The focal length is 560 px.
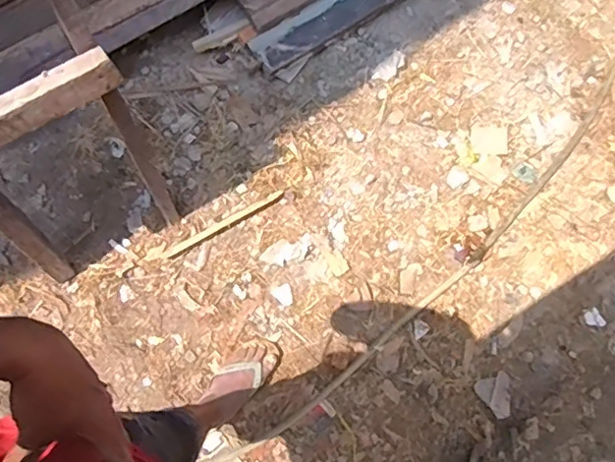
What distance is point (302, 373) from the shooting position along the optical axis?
146.7 centimetres

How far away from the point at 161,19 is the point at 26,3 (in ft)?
1.065

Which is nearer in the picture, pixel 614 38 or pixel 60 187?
pixel 60 187

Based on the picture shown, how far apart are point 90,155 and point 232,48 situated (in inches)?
19.53

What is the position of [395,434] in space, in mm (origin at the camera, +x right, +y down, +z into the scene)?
(226, 523, 1445)

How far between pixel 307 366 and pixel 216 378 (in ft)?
0.775

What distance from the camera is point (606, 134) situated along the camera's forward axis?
1.633m

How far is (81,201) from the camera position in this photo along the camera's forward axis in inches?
60.93

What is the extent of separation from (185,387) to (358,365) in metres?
0.450

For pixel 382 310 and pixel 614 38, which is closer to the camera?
pixel 382 310

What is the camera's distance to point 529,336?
1494mm

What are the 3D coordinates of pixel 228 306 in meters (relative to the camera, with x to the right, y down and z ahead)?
(-0.211, 0.200, 1.500)

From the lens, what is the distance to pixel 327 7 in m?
1.576

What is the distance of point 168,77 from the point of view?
1602 millimetres

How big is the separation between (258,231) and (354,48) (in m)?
0.597

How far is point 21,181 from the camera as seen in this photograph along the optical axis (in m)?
1.535

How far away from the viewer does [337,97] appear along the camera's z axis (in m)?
1.614

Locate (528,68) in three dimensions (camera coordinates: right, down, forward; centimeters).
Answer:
(65.6, -48.3, 167.4)

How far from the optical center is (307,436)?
1.440 meters

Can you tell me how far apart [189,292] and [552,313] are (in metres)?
0.974
